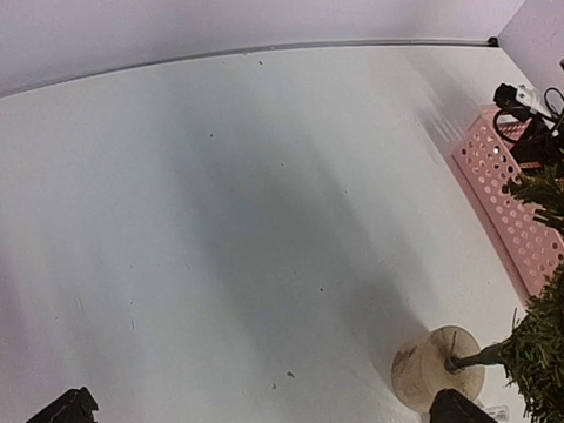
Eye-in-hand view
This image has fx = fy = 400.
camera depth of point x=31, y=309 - 27.4 cm
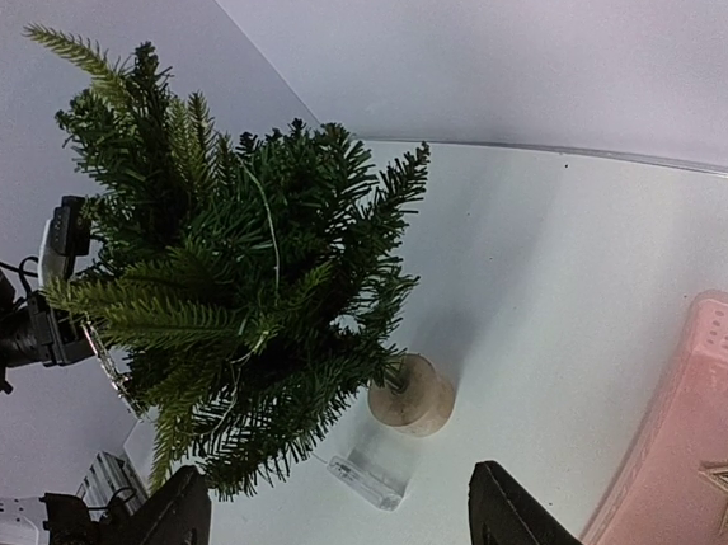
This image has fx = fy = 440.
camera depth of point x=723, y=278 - 32.4 cm
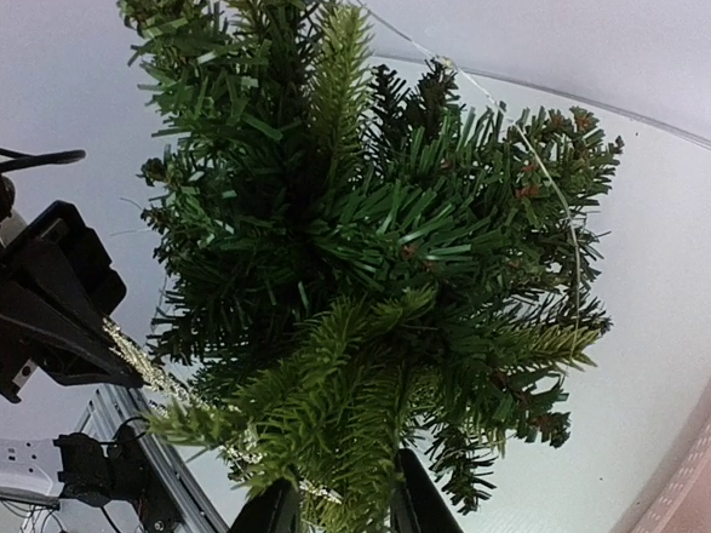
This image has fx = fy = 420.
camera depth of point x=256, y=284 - 13.9 cm
